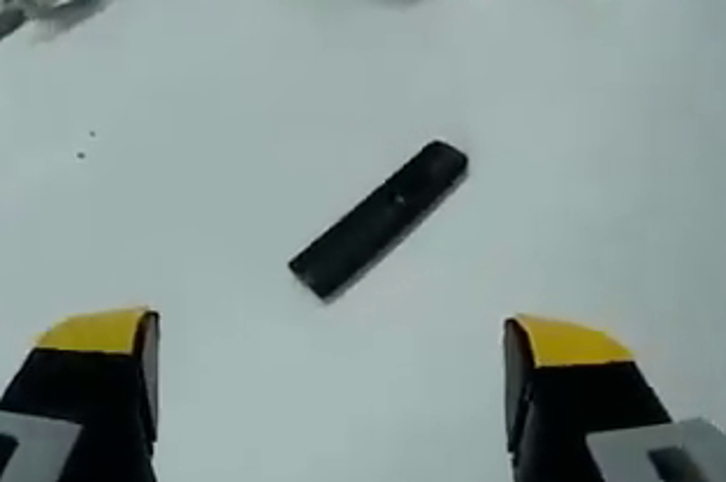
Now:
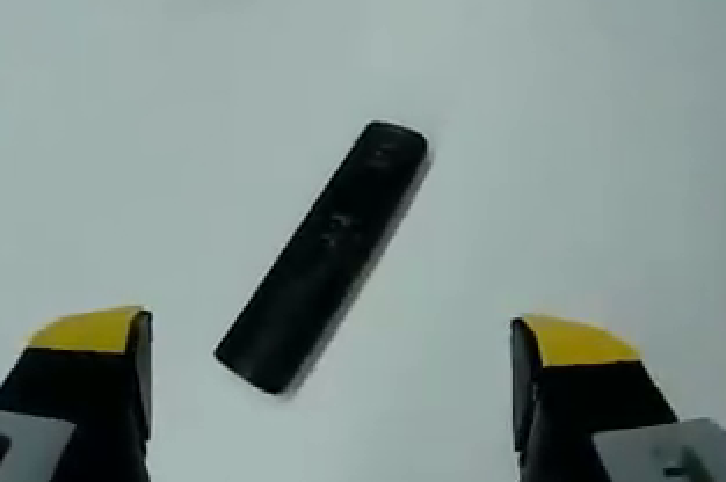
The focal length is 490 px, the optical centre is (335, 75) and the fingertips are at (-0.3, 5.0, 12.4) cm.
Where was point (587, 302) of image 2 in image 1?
[572, 303]
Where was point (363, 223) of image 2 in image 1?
[407, 206]
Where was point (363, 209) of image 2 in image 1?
[411, 197]
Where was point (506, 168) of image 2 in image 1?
[520, 191]
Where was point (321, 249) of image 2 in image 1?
[380, 215]
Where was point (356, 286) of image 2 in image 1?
[389, 246]
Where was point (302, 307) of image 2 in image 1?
[355, 247]
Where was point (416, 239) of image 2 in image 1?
[443, 224]
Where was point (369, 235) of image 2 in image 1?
[407, 216]
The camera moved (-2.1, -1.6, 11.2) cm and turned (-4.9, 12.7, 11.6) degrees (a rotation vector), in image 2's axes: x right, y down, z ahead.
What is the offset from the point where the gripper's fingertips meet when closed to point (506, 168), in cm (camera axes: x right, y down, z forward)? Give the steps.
In image 1: (520, 191)
Lens distortion: too large to triangulate
Depth by eye ≈ 23.9 cm
Right of the camera ≈ 8.8 cm
Down from the camera ≈ 4.8 cm
From the fingertips = (right, down, depth) - fingertips = (8.8, 4.8, 23.9) - (-0.3, 5.0, 12.4) = (9.1, -0.2, 11.5) cm
If I closed now, would that point be between the fingertips? no
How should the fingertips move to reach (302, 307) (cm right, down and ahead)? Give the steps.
In image 1: (355, 247)
Lens distortion: too large to triangulate
Depth by eye ≈ 20.2 cm
Right of the camera ≈ -1.5 cm
Down from the camera ≈ 10.4 cm
From the fingertips = (right, down, depth) - fingertips = (-1.5, 10.4, 20.2) - (-0.3, 5.0, 12.4) = (-1.2, 5.4, 7.8) cm
If I closed now, would that point be between the fingertips? no
